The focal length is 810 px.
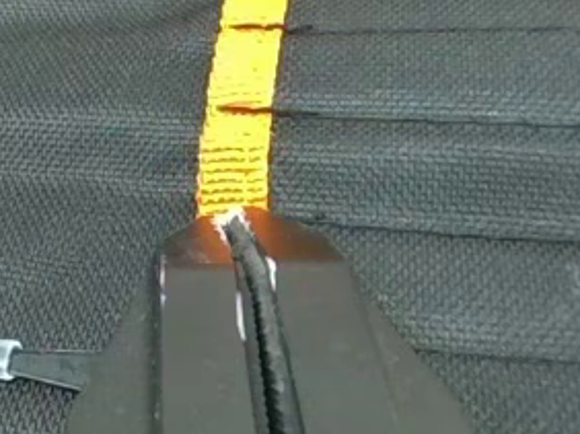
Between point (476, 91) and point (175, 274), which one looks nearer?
point (175, 274)

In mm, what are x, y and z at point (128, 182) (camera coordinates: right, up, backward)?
(-23, 5, -112)

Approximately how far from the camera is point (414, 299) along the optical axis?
10.1 centimetres

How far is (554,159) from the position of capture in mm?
109

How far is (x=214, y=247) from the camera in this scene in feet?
0.28

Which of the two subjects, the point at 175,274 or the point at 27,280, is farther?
the point at 27,280

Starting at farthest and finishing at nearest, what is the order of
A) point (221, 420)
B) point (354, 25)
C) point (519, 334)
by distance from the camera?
point (354, 25) > point (519, 334) > point (221, 420)

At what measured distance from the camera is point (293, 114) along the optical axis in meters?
0.12

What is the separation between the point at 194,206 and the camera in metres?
0.11

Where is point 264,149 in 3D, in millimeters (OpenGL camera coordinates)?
(-4, 9, -112)

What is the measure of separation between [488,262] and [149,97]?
5.2 centimetres

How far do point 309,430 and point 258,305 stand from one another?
16 mm

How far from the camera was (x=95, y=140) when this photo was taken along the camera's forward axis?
0.12 meters

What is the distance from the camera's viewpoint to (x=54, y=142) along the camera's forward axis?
115 millimetres

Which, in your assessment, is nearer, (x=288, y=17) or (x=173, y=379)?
(x=173, y=379)

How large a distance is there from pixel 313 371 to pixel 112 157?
2.27 inches

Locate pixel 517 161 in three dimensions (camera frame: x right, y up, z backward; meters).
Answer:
(0.029, 0.007, -0.109)

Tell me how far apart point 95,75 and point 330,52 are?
1.41 inches

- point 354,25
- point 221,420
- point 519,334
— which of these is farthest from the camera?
point 354,25

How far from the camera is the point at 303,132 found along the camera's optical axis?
0.371 feet

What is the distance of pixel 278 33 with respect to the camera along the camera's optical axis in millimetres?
125

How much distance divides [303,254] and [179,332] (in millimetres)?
20

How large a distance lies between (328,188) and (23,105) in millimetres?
48
